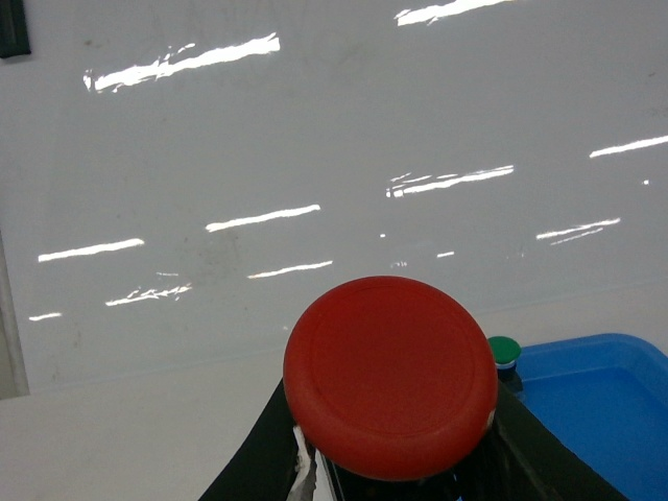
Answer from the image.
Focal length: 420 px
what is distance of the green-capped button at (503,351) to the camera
42.1cm
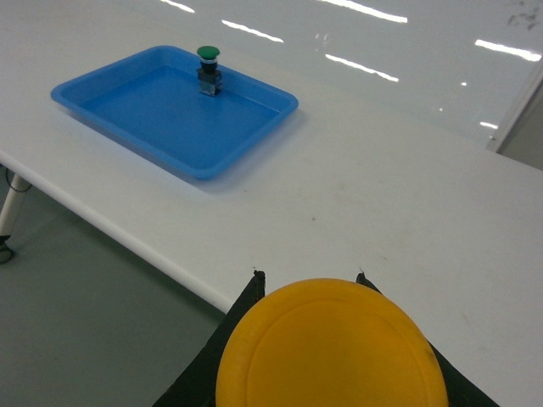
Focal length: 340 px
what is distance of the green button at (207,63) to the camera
56.6cm
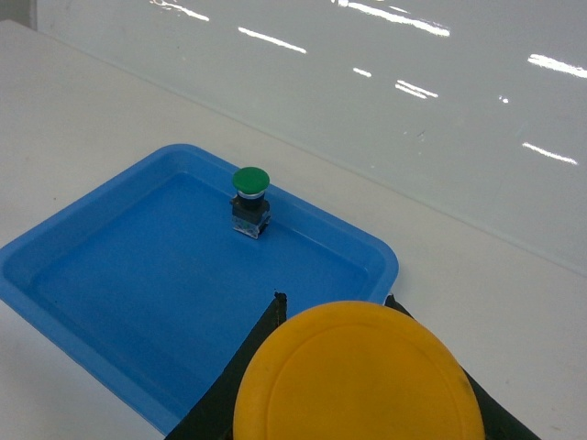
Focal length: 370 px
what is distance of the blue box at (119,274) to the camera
37.2cm
